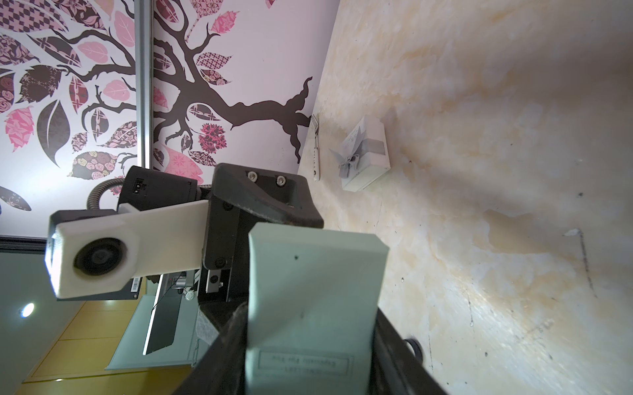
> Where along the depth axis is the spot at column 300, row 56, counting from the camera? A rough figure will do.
Estimated at 25 in.
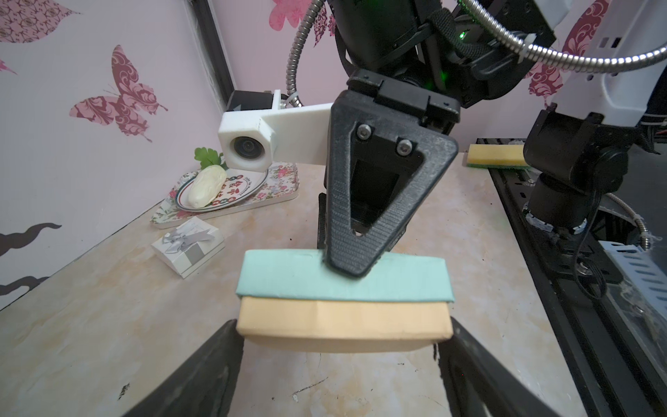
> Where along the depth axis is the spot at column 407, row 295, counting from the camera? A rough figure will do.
Estimated at 3 in.
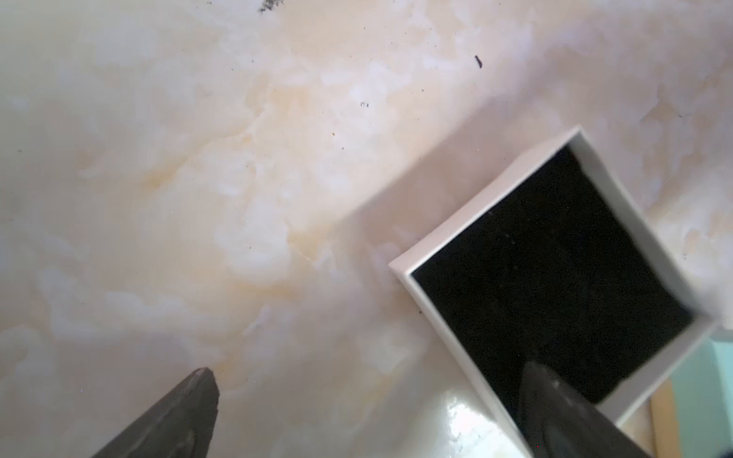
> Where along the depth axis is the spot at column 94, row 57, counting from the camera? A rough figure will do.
Estimated at 5 in.
